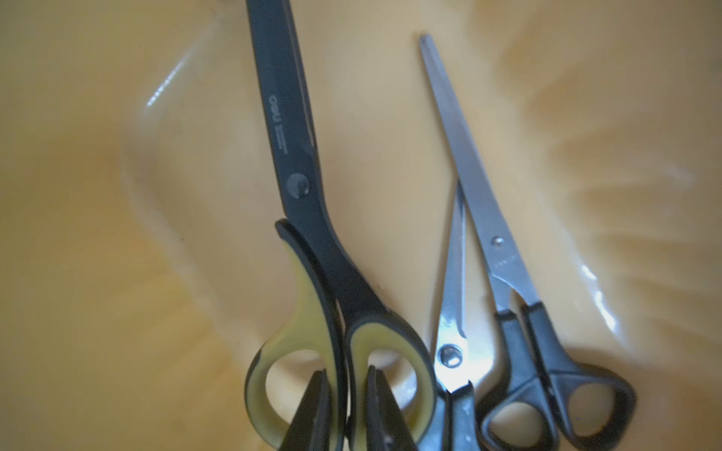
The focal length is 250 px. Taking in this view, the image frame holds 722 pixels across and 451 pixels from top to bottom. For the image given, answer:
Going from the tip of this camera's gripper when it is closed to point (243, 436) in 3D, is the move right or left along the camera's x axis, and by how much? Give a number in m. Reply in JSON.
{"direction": "left", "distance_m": 0.043}

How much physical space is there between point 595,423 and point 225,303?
0.495 feet

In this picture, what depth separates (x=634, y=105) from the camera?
0.240 feet

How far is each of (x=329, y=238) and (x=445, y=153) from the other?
0.154 feet

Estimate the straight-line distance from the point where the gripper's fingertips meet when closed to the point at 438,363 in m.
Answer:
0.033

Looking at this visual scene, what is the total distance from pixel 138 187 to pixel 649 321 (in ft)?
0.645

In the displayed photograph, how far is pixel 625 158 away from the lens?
0.076 m

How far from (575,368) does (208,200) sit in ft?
0.482

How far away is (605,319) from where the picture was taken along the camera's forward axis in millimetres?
86

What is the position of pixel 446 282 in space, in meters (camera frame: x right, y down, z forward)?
(0.034, 0.016, 0.091)

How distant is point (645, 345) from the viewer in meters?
0.086

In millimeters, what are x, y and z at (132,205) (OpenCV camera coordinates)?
(-90, -11, 103)

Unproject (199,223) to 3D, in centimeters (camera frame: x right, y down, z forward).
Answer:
(-6.4, -0.4, 10.5)

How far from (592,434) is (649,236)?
7.1 centimetres

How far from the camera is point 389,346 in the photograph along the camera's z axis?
0.285 feet

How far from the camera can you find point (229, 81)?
0.303 ft

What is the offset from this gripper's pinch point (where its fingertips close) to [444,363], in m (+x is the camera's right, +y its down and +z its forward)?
(0.035, -0.004, 0.001)

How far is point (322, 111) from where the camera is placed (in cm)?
8.8

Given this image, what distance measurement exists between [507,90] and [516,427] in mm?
116

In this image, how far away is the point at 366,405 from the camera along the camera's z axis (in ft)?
0.223

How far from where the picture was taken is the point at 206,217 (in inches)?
4.09
